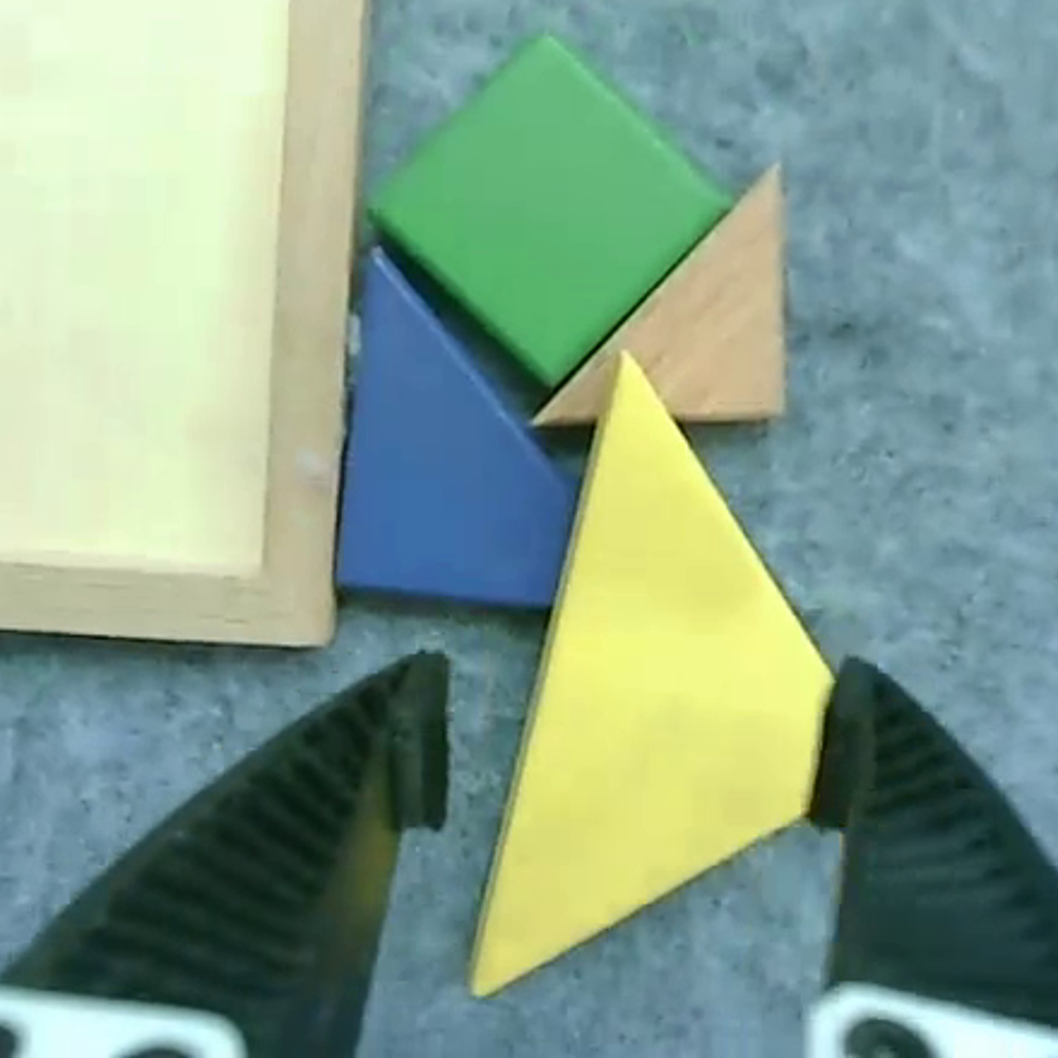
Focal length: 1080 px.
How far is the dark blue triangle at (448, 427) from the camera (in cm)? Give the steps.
Real size ≈ 2.6 cm
Edge pixels: (351, 418), (535, 436)
Size in pixels = sqrt((535 - 351)^2 + (436 - 418)^2) = 185 px
Depth = focal length * real size / size in pixels = 1080 * 2.6 / 185 = 15.2 cm
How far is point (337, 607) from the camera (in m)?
0.161
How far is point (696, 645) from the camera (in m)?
0.150
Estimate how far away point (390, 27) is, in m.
0.156
